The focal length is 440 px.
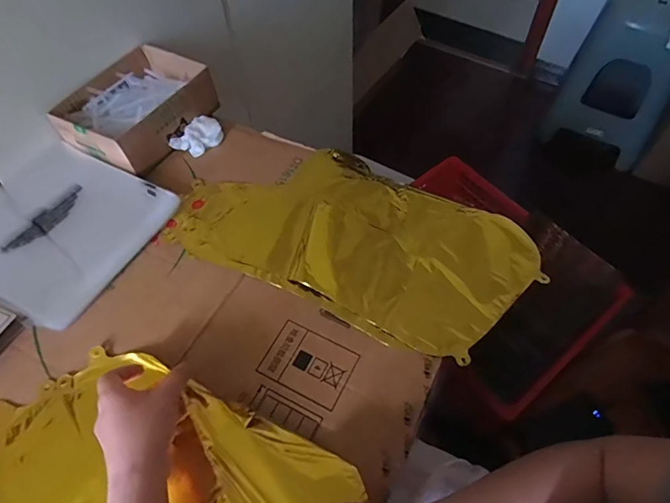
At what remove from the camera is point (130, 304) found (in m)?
0.52

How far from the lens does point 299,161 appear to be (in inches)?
24.79

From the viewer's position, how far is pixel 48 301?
0.51 meters

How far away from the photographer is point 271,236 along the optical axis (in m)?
0.56

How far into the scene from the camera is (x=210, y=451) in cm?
39.2

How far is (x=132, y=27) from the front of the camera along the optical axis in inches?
26.74

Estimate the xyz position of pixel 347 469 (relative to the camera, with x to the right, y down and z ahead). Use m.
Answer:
(0.012, 0.200, 0.406)

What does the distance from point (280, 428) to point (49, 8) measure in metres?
0.60

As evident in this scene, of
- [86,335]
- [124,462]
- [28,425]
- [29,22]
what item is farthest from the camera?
[29,22]

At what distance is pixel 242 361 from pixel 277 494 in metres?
0.14

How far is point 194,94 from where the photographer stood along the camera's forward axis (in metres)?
0.65

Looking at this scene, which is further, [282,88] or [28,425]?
[282,88]

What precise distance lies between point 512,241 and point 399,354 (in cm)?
21.5

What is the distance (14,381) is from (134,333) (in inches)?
4.70

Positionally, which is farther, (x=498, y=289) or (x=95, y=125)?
(x=95, y=125)

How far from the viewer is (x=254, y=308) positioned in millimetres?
501

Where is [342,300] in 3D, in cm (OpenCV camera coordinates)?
(0.9, 5.6, 50.3)

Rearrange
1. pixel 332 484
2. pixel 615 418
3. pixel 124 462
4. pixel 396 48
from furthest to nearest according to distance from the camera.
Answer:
pixel 396 48
pixel 615 418
pixel 332 484
pixel 124 462

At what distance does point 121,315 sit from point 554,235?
734mm

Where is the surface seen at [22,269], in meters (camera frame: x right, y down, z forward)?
(-0.356, 0.021, 0.529)

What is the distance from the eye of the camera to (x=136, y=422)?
14.05 inches

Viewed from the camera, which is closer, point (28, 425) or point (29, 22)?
point (28, 425)

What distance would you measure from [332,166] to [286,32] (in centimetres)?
105.0
